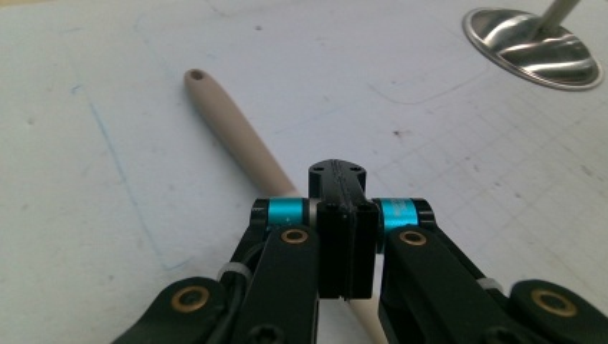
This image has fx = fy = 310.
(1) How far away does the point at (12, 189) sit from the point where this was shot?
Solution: 6.2 in
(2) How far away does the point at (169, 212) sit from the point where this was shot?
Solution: 6.4 in
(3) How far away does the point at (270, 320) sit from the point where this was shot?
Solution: 1.9 in
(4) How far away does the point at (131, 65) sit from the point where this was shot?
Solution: 8.8 in
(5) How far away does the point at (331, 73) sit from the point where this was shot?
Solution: 10.0 in
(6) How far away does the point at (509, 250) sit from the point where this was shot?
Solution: 7.1 in
